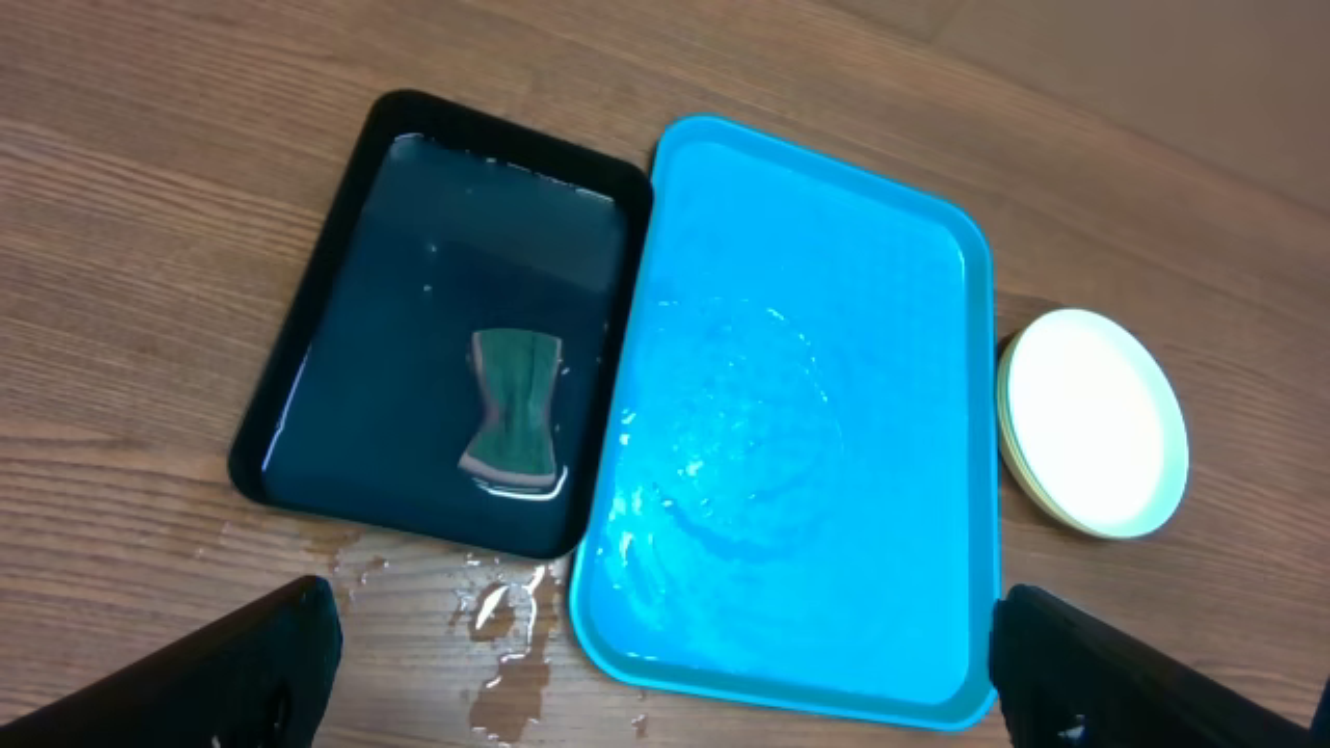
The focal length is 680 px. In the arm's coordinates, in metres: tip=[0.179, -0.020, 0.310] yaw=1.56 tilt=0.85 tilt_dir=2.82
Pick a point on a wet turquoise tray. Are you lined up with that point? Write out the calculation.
Wet turquoise tray: pixel (786, 572)
Where the gripper would land if lowered vertically: (480, 612)
Gap right in the picture ≈ 0.192 m
Gap up in the picture ≈ 0.025 m
Picture right, in the arm's axes = (cos(yaw), sin(yaw)) = (cos(1.56), sin(1.56)) = (0.011, 1.000)
Picture up, in the arm's axes = (-sin(yaw), cos(yaw)) = (-1.000, 0.011)
Move = gap right × picture right + gap up × picture up = 0.192 × (0.011, 1.000) + 0.025 × (-1.000, 0.011) = (-0.023, 0.192) m
Goal = tip + move = (0.179, -0.020) + (-0.023, 0.192) = (0.156, 0.172) m
Distance to move = √((-0.023)² + 0.192²) = 0.193 m
Lined up (within 0.02 m)? 0.193 ≥ 0.02, so no
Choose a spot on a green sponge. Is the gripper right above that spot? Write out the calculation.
Green sponge: pixel (510, 449)
Where the gripper would land if lowered vertically: (480, 612)
Gap right in the picture ≈ 0.007 m
Gap up in the picture ≈ 0.089 m
Picture right, in the arm's axes = (cos(yaw), sin(yaw)) = (cos(1.56), sin(1.56)) = (0.011, 1.000)
Picture up, in the arm's axes = (-sin(yaw), cos(yaw)) = (-1.000, 0.011)
Move = gap right × picture right + gap up × picture up = 0.007 × (0.011, 1.000) + 0.089 × (-1.000, 0.011) = (-0.089, 0.008) m
Goal = tip + move = (0.179, -0.020) + (-0.089, 0.008) = (0.090, -0.012) m
Distance to move = √((-0.089)² + 0.008²) = 0.089 m
Lined up (within 0.02 m)? 0.089 ≥ 0.02, so no
